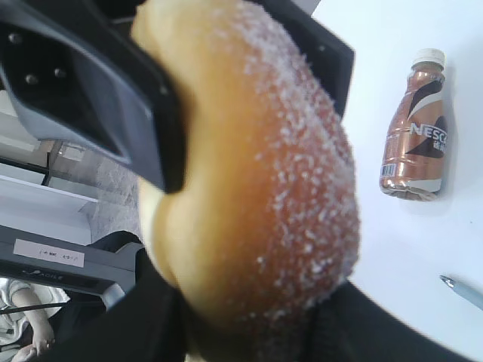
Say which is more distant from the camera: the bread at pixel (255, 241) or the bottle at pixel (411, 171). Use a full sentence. Comparing how far the bread at pixel (255, 241) and the bottle at pixel (411, 171) are from the camera, the farther is the bottle.
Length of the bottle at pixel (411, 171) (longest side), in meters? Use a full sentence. The true length of the bottle at pixel (411, 171), not its pixel size, is 0.169 m.
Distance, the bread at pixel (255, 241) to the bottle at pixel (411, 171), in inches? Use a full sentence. In the real scene, the bread at pixel (255, 241) and the bottle at pixel (411, 171) are separated by 13.3 in, point to point.
